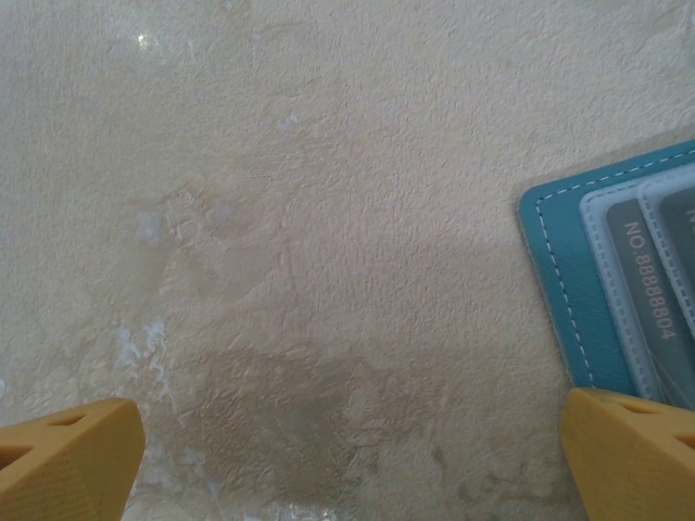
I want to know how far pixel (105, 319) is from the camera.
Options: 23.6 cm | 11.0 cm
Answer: 11.0 cm
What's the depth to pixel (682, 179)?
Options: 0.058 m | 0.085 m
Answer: 0.085 m
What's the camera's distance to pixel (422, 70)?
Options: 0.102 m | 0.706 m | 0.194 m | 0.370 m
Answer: 0.102 m
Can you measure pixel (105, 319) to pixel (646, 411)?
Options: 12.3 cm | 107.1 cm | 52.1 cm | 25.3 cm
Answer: 12.3 cm
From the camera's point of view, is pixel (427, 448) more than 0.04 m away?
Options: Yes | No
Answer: Yes
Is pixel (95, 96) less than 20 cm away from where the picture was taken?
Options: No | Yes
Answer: Yes
